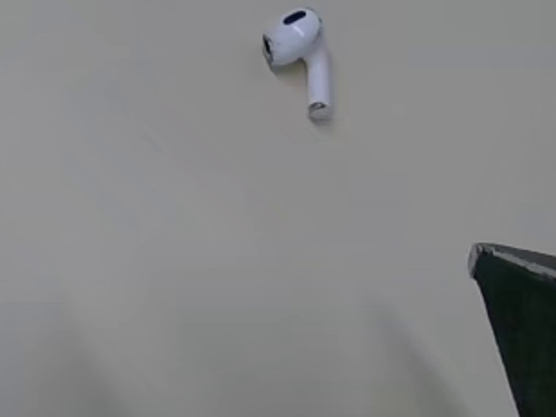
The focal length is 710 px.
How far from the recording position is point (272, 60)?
0.193 metres

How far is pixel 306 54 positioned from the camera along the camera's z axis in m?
0.195

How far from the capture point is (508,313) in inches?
3.88

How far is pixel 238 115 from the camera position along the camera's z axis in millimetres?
187

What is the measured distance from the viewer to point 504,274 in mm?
99

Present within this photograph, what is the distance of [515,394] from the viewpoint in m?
0.097

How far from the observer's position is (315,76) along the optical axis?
0.638 ft
